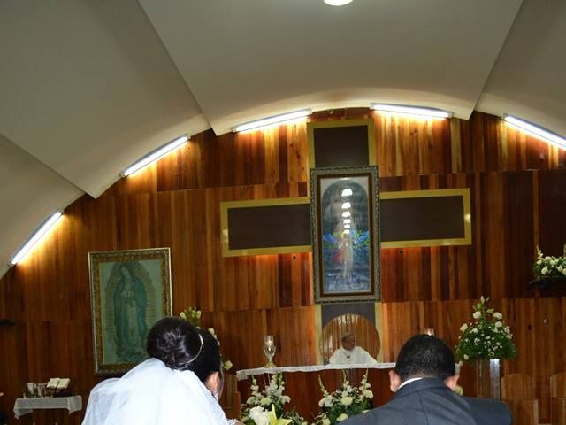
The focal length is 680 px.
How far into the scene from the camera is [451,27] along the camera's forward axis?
6.05 metres

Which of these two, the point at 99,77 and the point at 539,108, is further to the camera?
the point at 539,108

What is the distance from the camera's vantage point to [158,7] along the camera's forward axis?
209 inches

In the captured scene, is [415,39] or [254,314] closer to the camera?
[415,39]

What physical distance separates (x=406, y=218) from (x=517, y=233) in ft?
4.72

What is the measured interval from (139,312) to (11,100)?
393 centimetres

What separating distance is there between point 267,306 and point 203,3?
4.69 meters

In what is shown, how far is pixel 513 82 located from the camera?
7.37 m

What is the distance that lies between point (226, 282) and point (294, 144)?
2.07 metres

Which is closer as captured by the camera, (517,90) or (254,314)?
(517,90)

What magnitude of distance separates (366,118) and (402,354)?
6901mm

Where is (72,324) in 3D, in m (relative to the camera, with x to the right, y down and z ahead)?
(-2.90, 1.54, 9.31)

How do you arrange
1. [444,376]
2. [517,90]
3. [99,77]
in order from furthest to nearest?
[517,90]
[99,77]
[444,376]

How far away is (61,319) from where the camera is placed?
9352mm

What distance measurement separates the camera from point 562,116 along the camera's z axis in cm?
768

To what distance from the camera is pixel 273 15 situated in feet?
18.8

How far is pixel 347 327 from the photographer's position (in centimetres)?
868

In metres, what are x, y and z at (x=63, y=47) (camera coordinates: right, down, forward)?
(-1.81, -1.36, 5.59)

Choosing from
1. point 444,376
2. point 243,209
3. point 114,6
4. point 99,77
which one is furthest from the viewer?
point 243,209

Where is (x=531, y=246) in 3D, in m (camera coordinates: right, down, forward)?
(3.19, 0.44, 8.68)

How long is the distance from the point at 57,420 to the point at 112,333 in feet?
4.66

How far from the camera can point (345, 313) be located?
8.77 metres

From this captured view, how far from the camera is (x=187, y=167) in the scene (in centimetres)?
927
